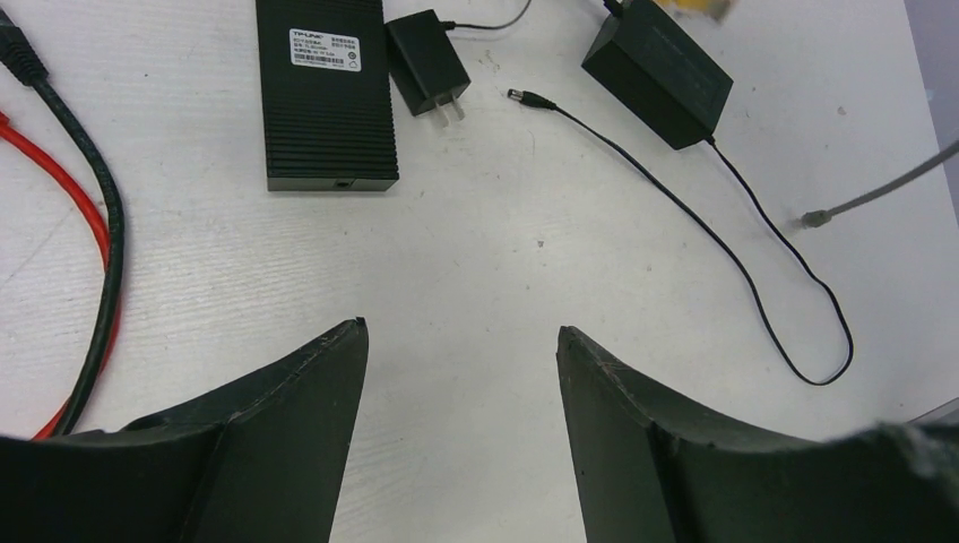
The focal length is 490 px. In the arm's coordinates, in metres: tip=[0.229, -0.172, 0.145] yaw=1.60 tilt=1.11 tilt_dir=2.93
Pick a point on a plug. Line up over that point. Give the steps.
Plug: at (428, 70)
Spot straight below the gripper: (363, 345)
Gap right in the picture ~ 0.024 m
Gap up in the picture ~ 0.155 m
Picture right, in the arm's axes = (cos(yaw), sin(yaw)) = (cos(1.60), sin(1.60)) = (-0.029, 1.000)
Picture up, in the arm's axes = (-sin(yaw), cos(yaw)) = (-1.000, -0.029)
Move = gap right * picture right + gap up * picture up = 0.024 * (-0.029, 1.000) + 0.155 * (-1.000, -0.029) = (-0.156, 0.020) m
New position = tip + move = (0.229, -0.172) + (-0.156, 0.020) = (0.073, -0.152) m
Distance to move = sqrt((-0.156)**2 + 0.020**2) = 0.157 m
Lined up before moving (within 0.02 m)? 0.157 >= 0.02, so no
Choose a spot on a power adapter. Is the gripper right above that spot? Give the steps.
Power adapter: at (647, 61)
Spot straight below the gripper: (363, 345)
Gap right in the picture ~ 0.178 m
Gap up in the picture ~ 0.197 m
Picture right, in the arm's axes = (cos(yaw), sin(yaw)) = (cos(1.60), sin(1.60)) = (-0.029, 1.000)
Picture up, in the arm's axes = (-sin(yaw), cos(yaw)) = (-1.000, -0.029)
Move = gap right * picture right + gap up * picture up = 0.178 * (-0.029, 1.000) + 0.197 * (-1.000, -0.029) = (-0.202, 0.172) m
New position = tip + move = (0.229, -0.172) + (-0.202, 0.172) = (0.027, 0.000) m
Distance to move = sqrt((-0.202)**2 + 0.172**2) = 0.265 m
Lined up (within 0.02 m)? 0.265 >= 0.02, so no
